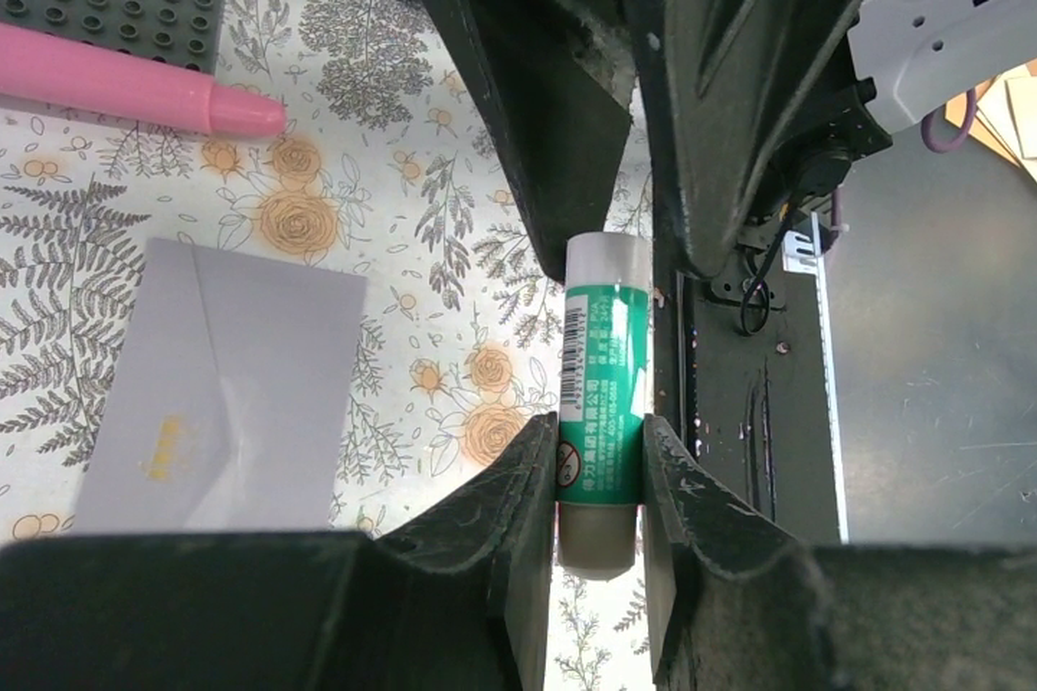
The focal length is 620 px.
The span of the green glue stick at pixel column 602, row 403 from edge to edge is 18 millimetres.
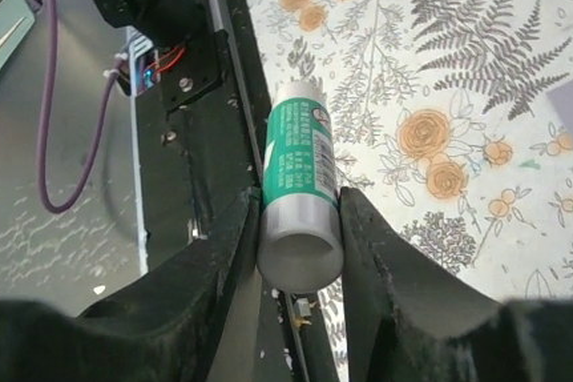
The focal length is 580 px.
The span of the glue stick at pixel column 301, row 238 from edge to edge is 18 millimetres.
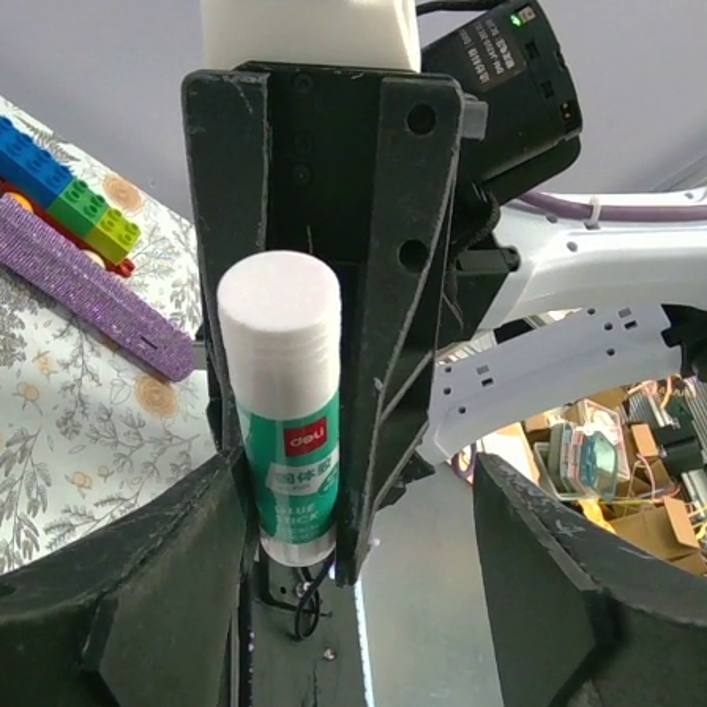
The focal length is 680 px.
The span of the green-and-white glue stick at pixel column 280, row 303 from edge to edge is 17 millimetres.
